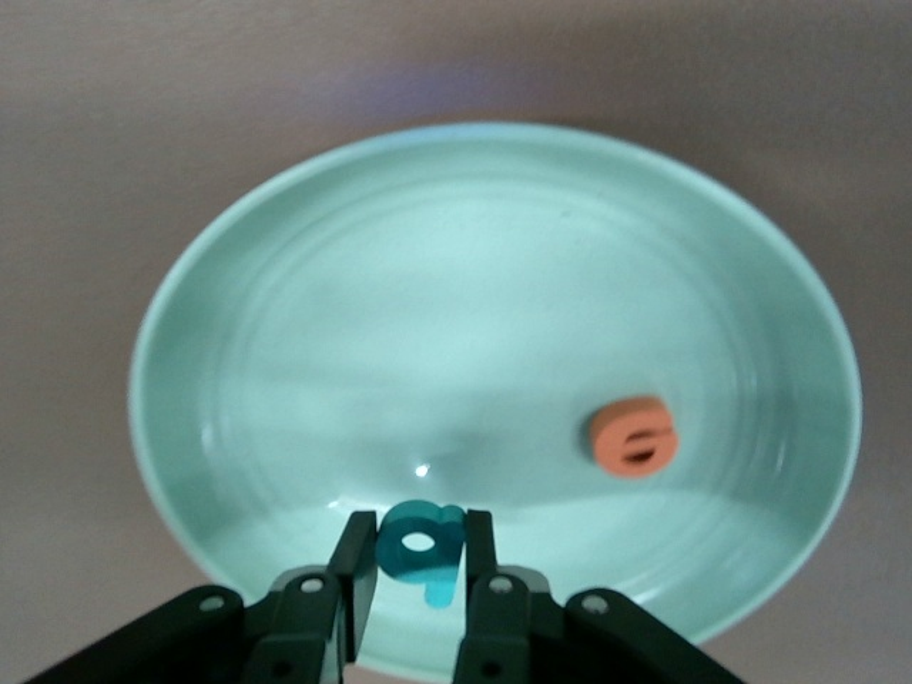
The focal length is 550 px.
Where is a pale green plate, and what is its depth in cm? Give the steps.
Pixel: (428, 285)
Edge pixels: (137, 340), (861, 407)
Span in the image = √((861 − 137)² + (407 − 340)²) = 727 px
Physical span ≈ 18.2 cm
Depth = focal length × physical span / span in the image = 550 × 18.2 / 727 = 13.8 cm
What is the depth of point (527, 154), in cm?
12.2
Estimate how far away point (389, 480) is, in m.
0.187
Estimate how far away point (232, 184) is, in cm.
14.5
